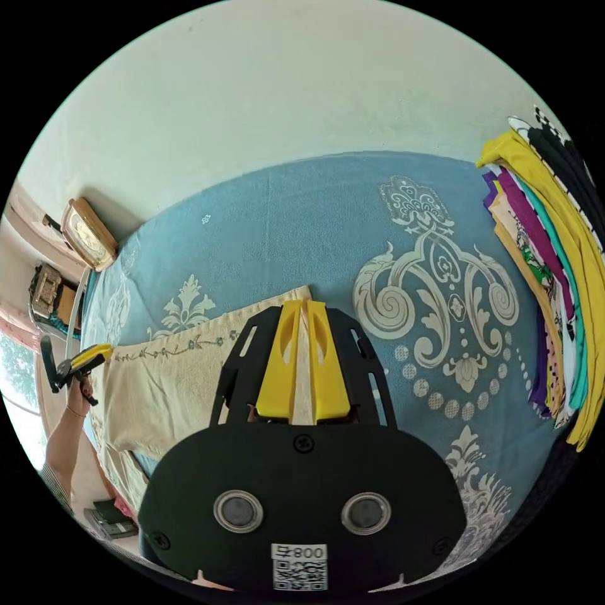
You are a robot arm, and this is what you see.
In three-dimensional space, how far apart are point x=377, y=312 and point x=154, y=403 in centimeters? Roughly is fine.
38

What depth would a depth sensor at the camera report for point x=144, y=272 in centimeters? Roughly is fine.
34

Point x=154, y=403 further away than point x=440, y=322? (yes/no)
yes

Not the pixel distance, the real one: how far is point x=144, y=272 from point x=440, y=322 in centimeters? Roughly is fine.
58

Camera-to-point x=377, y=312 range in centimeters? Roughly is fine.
18

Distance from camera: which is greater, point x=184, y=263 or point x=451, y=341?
point x=184, y=263

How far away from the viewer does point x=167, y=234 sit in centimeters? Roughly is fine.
35

